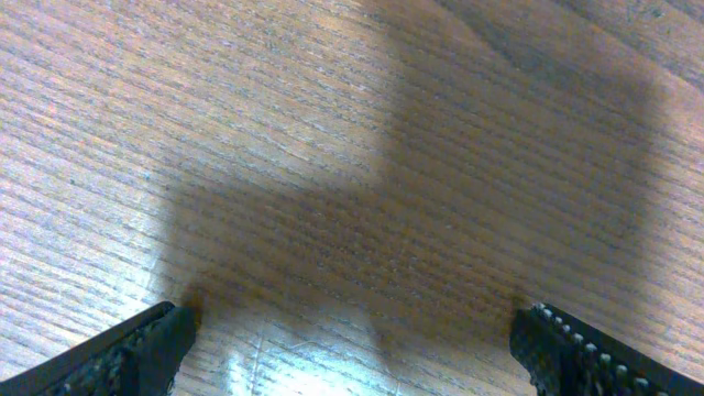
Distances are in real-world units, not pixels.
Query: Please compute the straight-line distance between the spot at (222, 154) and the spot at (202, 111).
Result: 1.2 cm.
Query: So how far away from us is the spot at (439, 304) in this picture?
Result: 9.9 cm.
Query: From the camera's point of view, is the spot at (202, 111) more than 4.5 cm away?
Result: Yes.
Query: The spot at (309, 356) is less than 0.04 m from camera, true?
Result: No.
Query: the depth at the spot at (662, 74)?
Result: 9.8 cm.
